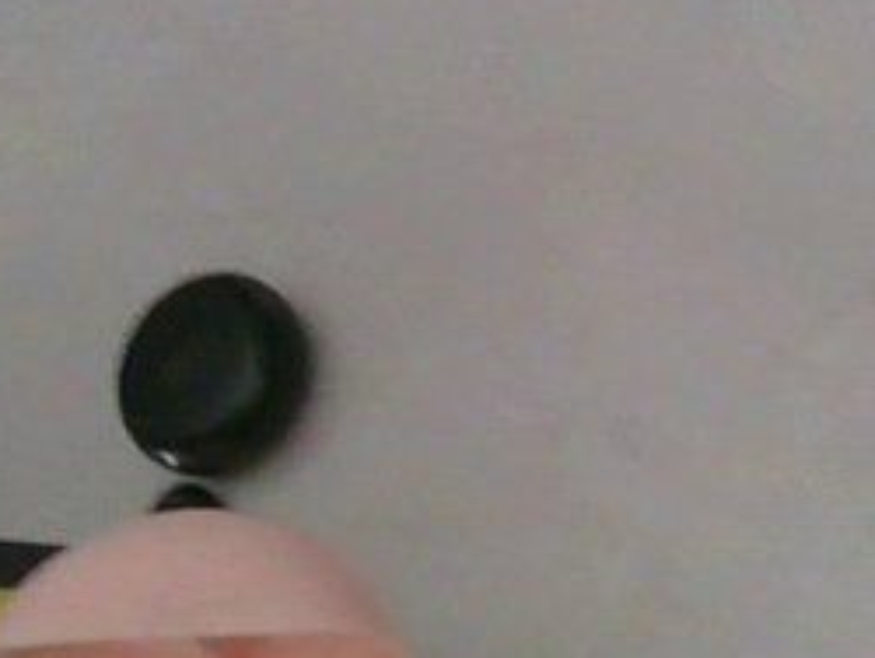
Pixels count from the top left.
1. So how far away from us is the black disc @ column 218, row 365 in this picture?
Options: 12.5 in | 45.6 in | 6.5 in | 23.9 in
12.5 in
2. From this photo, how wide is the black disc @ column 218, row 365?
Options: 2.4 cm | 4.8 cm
4.8 cm
